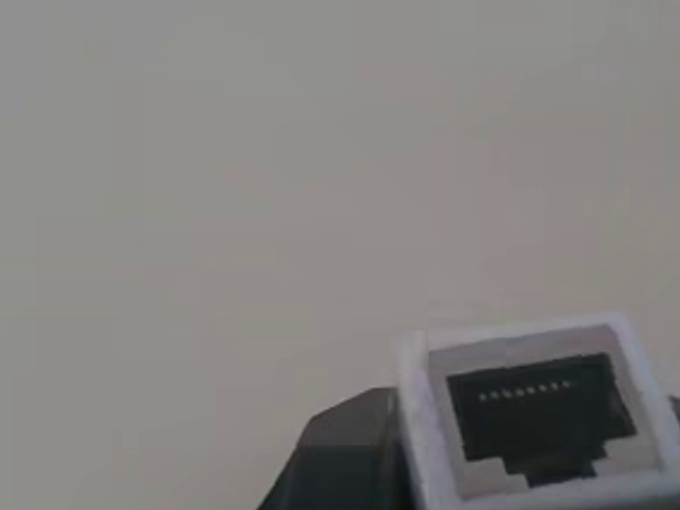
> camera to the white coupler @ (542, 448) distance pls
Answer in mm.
~74 mm.
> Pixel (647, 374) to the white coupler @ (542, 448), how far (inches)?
~0.4 in.
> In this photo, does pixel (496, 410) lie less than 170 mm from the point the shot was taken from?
Yes.
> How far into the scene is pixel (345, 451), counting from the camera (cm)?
~7.5 cm.
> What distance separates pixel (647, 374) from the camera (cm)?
~7.5 cm.
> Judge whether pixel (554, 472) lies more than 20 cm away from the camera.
No.
